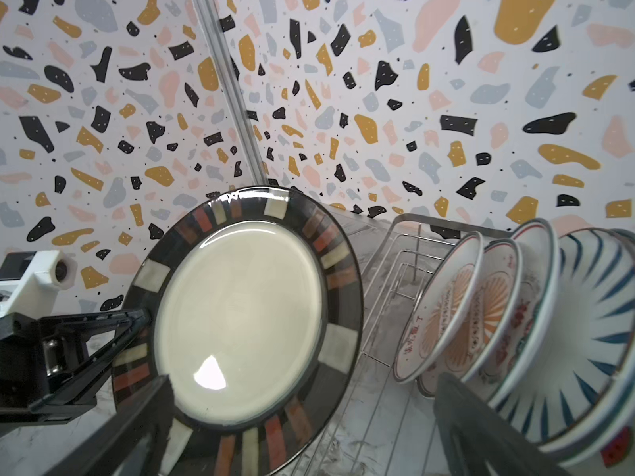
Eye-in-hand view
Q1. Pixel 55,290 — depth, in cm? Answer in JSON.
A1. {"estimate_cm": 25}

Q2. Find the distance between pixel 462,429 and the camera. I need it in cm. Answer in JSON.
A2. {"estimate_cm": 8}

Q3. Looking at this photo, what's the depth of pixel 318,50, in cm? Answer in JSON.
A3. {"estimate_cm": 49}

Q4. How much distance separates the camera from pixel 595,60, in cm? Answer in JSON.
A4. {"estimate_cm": 31}

